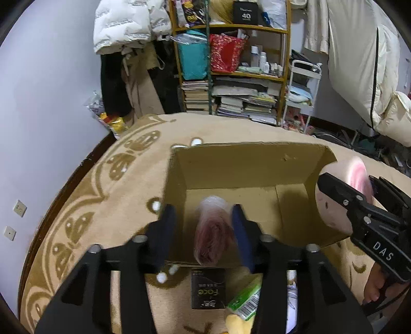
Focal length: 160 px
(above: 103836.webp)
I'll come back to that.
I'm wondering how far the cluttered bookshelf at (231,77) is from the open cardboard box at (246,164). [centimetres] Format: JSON {"answer_cm": 89.7}
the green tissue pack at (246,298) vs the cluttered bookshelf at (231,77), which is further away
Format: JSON {"answer": "cluttered bookshelf"}
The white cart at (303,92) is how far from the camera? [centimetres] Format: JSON {"answer_cm": 78.7}
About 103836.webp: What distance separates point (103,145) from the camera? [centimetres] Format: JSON {"answer_cm": 108.2}
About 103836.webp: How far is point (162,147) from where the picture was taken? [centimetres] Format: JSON {"answer_cm": 38.3}
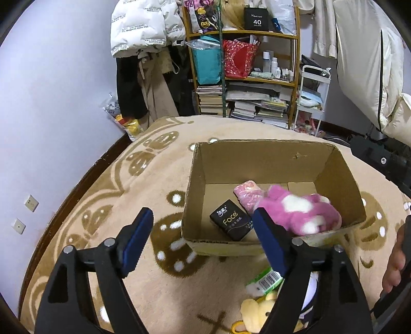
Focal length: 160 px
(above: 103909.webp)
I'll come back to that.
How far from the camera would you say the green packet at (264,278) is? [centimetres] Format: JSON {"answer_cm": 14.6}
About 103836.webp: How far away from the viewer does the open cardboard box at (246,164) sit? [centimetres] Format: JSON {"answer_cm": 23.1}
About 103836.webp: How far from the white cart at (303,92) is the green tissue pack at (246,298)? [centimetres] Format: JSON {"answer_cm": 108.5}
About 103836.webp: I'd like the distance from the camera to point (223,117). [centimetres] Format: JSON {"answer_cm": 47.7}
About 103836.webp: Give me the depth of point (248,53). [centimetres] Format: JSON {"answer_cm": 81.6}
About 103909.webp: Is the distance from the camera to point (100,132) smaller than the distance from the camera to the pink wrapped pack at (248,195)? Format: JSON {"answer": false}
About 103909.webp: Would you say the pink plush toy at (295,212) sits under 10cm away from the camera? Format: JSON {"answer": false}
